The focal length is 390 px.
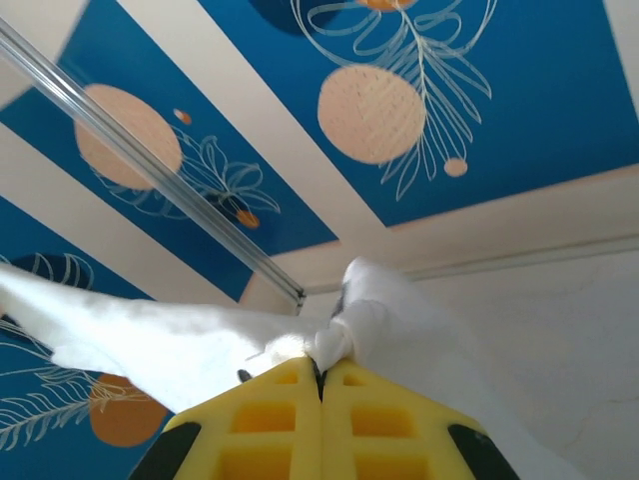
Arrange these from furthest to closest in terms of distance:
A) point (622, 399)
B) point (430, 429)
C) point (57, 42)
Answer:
1. point (57, 42)
2. point (622, 399)
3. point (430, 429)

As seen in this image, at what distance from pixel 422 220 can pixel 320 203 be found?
204 millimetres

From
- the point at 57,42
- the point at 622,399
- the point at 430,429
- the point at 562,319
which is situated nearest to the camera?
the point at 430,429

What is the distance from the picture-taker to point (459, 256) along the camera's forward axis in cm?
77.9

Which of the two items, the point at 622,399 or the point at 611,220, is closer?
the point at 622,399

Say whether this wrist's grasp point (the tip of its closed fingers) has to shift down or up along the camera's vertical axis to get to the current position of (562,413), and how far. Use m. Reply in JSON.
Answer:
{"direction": "down", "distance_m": 0.189}

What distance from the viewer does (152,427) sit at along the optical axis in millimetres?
779

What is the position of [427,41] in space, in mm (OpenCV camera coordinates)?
(138, -249, 489)

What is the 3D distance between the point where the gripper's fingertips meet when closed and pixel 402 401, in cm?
2.7

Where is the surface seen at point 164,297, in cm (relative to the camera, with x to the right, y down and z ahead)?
(-33.5, 12.5, 85.4)

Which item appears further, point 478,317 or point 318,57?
point 478,317

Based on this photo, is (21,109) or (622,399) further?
(21,109)

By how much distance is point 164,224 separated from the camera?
885mm

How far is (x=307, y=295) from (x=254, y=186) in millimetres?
384

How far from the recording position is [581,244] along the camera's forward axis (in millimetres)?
634

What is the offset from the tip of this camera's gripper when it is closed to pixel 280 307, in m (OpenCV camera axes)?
(-0.105, 0.152, 0.990)

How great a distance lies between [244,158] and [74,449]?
604 mm

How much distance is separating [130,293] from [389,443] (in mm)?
847

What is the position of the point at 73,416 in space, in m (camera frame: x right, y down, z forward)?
(-0.433, 0.312, 0.687)

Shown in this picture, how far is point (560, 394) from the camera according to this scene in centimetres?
51.3

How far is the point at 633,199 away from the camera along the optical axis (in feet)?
1.826

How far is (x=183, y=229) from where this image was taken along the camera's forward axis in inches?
36.06

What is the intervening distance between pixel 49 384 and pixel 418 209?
71.9cm

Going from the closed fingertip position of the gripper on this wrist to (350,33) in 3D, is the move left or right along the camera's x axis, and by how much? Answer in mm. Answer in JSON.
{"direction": "right", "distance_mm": 43}

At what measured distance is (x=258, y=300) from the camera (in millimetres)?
1035

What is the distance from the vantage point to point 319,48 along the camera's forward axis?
544 millimetres

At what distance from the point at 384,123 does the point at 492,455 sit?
59.1 centimetres
